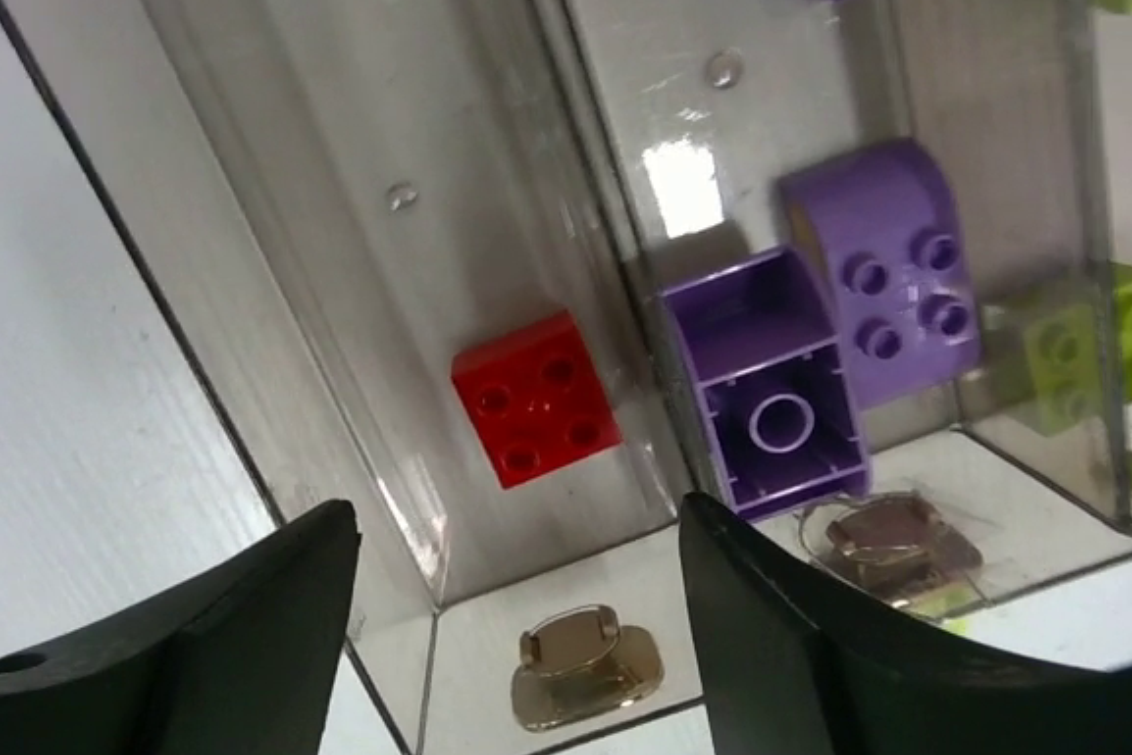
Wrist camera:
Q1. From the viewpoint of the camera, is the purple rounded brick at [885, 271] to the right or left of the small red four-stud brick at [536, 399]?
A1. right

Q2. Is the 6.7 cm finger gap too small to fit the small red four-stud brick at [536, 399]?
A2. no

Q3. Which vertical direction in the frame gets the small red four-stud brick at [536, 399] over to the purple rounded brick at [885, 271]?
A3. up

